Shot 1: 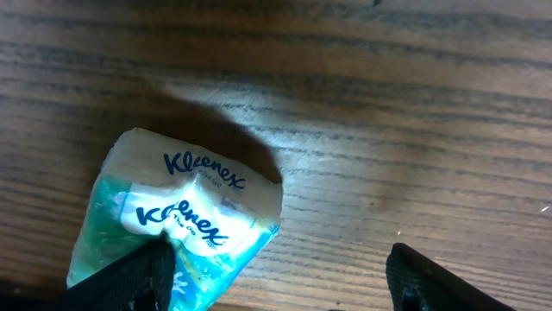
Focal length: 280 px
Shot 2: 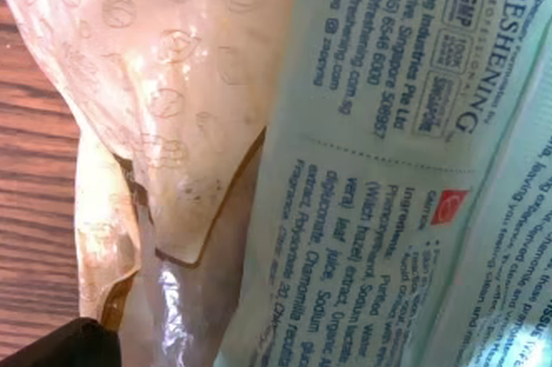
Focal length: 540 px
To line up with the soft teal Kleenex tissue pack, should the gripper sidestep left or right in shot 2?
Right
